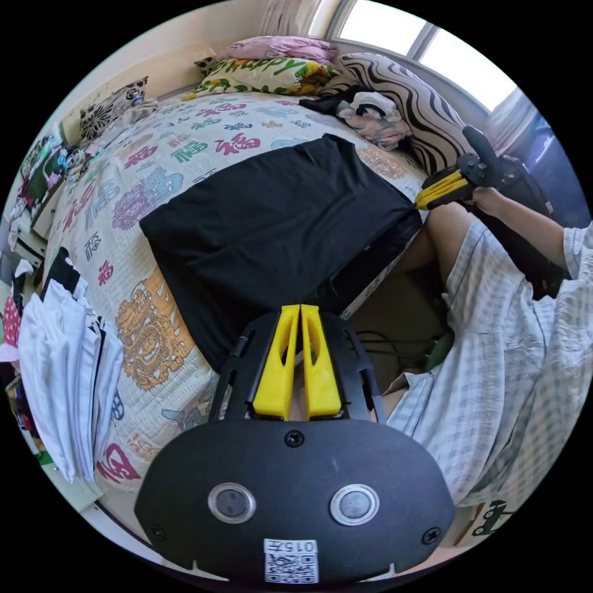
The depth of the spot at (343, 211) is 26.4 cm.
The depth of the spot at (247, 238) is 21.7 cm.
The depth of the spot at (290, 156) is 26.3 cm.
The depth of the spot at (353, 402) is 6.1 cm.
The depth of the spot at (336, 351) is 8.3 cm.
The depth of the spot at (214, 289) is 19.9 cm.
